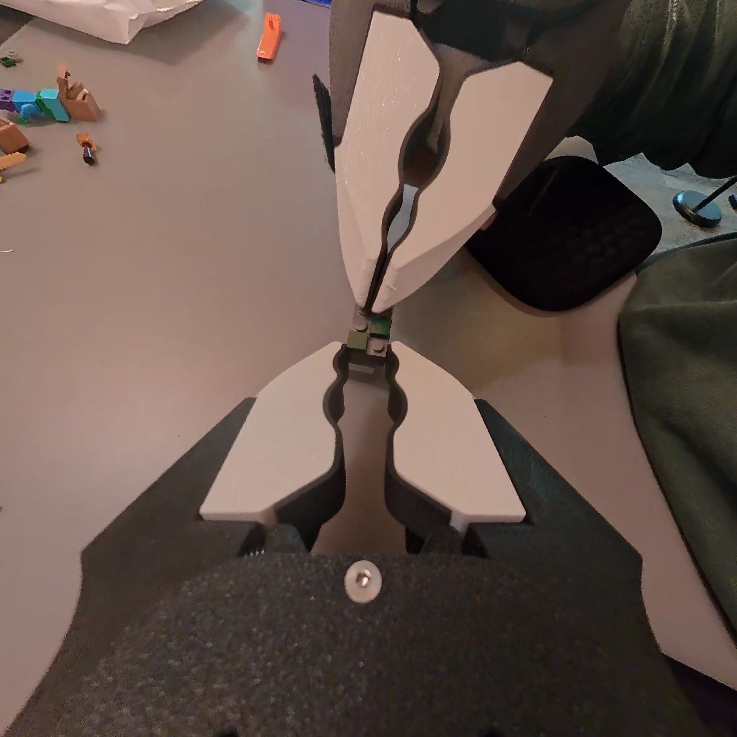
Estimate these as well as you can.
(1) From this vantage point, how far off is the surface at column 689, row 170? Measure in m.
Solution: 1.801 meters.
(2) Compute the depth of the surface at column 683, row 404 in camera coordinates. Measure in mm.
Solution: 183 millimeters.
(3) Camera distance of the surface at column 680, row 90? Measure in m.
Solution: 0.209 meters.
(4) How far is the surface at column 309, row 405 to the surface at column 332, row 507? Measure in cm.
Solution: 2.9 centimeters.
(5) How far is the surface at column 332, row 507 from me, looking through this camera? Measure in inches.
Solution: 3.0 inches.
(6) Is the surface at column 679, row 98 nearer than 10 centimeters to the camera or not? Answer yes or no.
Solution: No.
